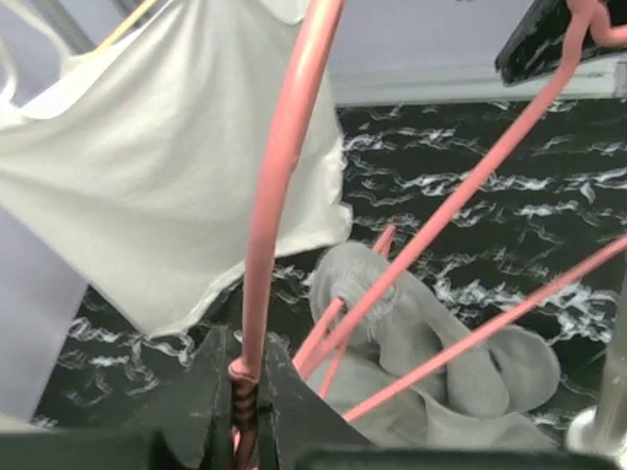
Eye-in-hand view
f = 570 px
<question>Roughly how far is point (494, 2) from point (447, 298) in the actual scene? Spell it out.</question>
<answer>Thirty-eight centimetres</answer>
<question>ok so point (494, 2) and point (161, 409), which one is further away from the camera in this shot</question>
<answer>Point (494, 2)</answer>
<question>depth of point (267, 377)
Spell it out.</question>
<answer>Eleven centimetres</answer>
<question>Who's closer to the camera, point (447, 298) or point (131, 167)?</question>
<answer>Point (131, 167)</answer>
<question>How far is point (13, 83) from point (158, 29)? Spell it out.</question>
<answer>Eleven centimetres</answer>
<question>How far is point (13, 83) from where the picture was taken? Spell it out.</question>
<answer>Thirty-eight centimetres</answer>
<question>how far between point (131, 167) and point (161, 409)
Spell it out.</question>
<answer>Forty-two centimetres</answer>
<question>I want to know how far point (158, 29) is from the camera. Spell it out.</question>
<answer>Forty-two centimetres</answer>
